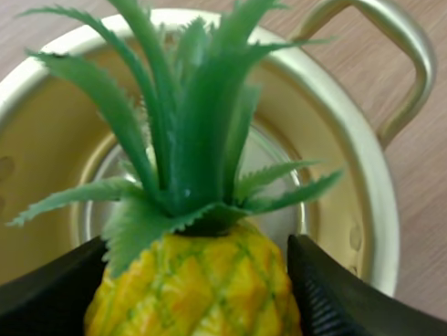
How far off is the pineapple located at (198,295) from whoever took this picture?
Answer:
roughly 77 mm
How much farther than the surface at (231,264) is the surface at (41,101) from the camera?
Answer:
roughly 58 mm
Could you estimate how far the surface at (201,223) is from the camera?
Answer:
roughly 91 mm
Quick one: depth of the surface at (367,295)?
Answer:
roughly 73 mm
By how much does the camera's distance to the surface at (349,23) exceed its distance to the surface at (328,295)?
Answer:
roughly 127 mm
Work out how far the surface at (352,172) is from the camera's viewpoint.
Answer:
roughly 123 mm
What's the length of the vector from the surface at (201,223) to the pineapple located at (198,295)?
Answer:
roughly 20 mm
